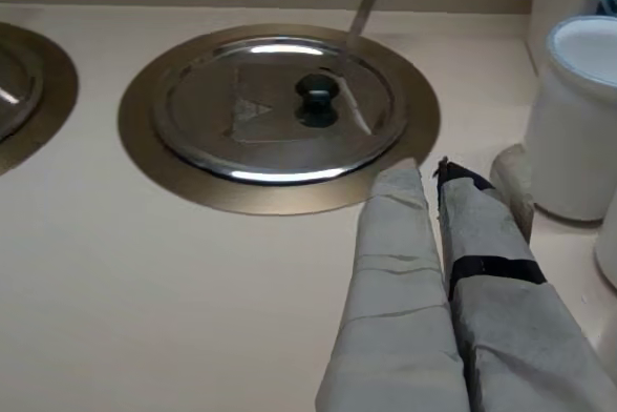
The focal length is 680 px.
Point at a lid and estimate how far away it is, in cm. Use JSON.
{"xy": [279, 112], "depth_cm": 66.9}
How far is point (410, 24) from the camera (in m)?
0.816
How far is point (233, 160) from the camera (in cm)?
61.5
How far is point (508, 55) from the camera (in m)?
0.780
